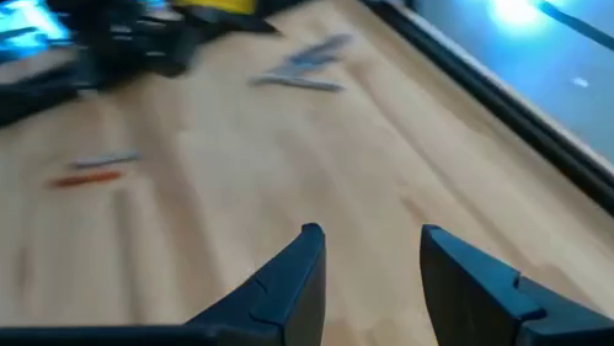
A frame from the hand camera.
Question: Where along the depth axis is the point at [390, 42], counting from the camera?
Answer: 529 millimeters

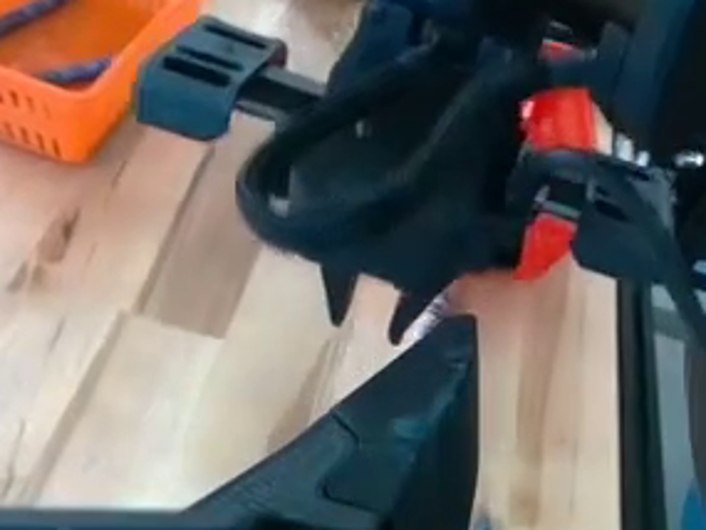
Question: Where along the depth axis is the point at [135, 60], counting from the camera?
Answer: 393 millimeters

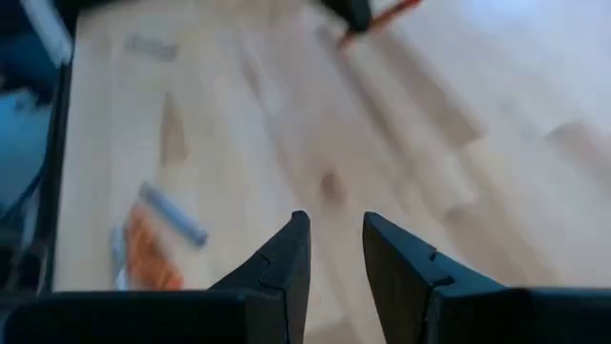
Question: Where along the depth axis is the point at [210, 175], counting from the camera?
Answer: 295 millimeters

